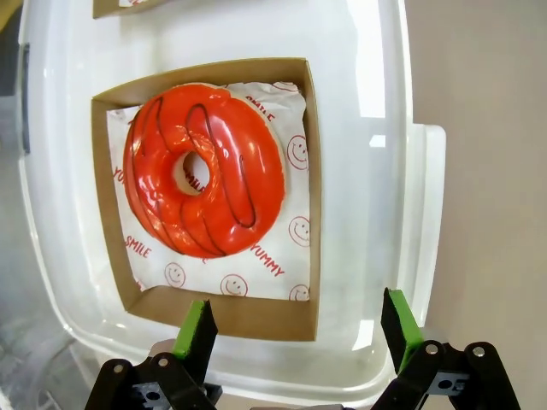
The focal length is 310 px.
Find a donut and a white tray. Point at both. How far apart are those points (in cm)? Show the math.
Donut: pixel (197, 117), depth ≈ 13.4 cm
White tray: pixel (382, 161), depth ≈ 15.1 cm
Offset across the image ≈ 9.2 cm
Depth offset = 15.1 - 13.4 = 1.7 cm
Straight-line distance = sqrt(offset across the image^2 + depth offset^2) = sqrt(9.2^2 + 1.7^2) = 9.4 cm
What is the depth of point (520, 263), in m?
0.15
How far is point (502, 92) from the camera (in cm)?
13.1
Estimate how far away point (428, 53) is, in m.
0.14
